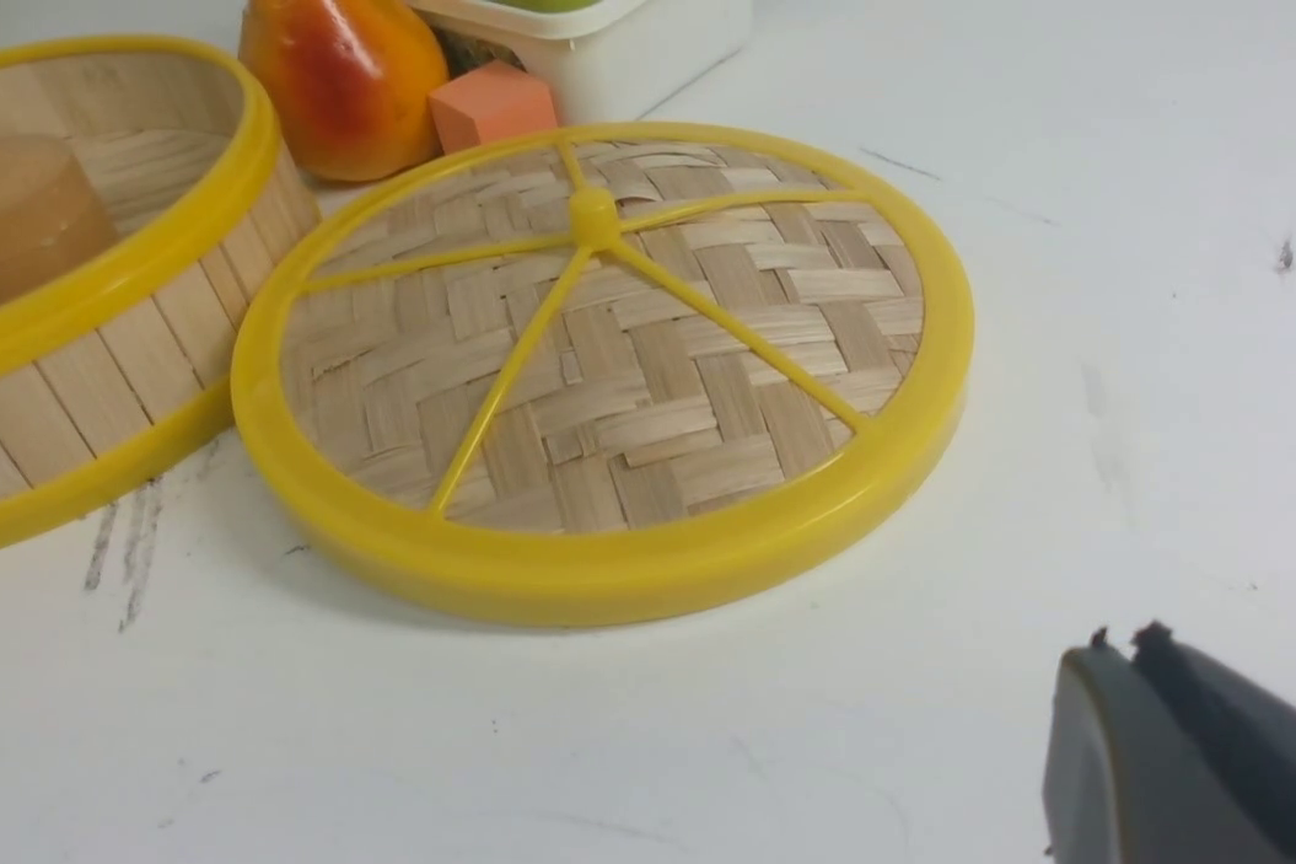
Operator: Do you know how wide the lid @ (600, 373) is in millimetres? Format: JSON
Robot: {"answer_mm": 207}
